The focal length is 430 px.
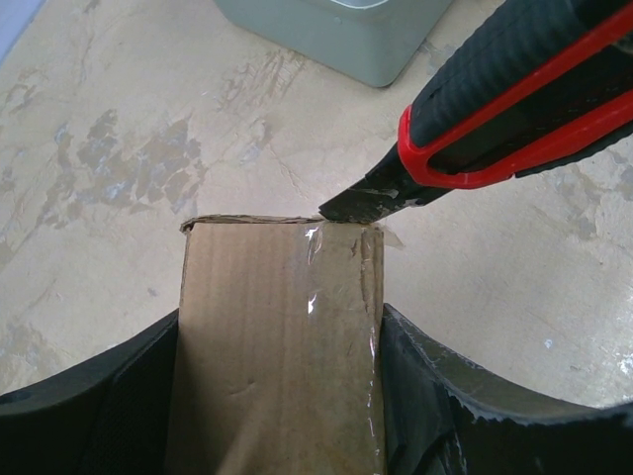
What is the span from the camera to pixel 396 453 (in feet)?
0.379

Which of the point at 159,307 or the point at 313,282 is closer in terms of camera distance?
the point at 313,282

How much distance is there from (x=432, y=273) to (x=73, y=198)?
1.075ft

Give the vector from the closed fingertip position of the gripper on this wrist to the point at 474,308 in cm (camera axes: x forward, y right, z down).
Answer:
(13.7, 11.6, 2.2)

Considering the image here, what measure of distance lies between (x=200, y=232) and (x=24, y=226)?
358 millimetres

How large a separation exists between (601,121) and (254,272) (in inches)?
3.59

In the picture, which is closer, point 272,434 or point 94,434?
point 94,434

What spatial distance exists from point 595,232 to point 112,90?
1.428ft

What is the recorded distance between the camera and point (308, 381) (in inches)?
4.63

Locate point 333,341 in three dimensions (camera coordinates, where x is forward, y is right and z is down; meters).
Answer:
(0.120, 0.005, 0.030)

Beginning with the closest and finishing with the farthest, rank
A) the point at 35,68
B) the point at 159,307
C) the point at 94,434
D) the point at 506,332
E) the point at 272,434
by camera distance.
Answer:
the point at 94,434, the point at 272,434, the point at 506,332, the point at 159,307, the point at 35,68

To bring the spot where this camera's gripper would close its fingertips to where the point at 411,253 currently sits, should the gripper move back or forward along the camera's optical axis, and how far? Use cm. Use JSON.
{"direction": "forward", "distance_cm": 15.7}

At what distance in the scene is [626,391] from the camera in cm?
25.2

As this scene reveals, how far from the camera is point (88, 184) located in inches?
15.39

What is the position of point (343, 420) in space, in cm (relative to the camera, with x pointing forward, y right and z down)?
(11.5, 0.7, 5.0)

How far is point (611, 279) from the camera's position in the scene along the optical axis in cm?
27.1

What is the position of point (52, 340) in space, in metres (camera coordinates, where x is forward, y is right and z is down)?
(0.352, -0.224, 0.088)

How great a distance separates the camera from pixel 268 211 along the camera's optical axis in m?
0.340

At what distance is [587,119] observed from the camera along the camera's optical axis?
0.244ft

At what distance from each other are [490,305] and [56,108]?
44.7 centimetres

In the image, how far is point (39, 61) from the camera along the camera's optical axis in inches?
18.01

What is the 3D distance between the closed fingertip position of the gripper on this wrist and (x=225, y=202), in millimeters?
221

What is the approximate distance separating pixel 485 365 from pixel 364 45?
0.736 ft

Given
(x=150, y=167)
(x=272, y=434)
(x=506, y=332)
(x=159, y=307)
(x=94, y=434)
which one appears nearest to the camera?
(x=94, y=434)

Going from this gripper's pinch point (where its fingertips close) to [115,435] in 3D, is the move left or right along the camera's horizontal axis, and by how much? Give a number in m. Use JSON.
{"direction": "left", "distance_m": 0.028}

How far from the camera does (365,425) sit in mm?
115

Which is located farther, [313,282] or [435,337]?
[435,337]
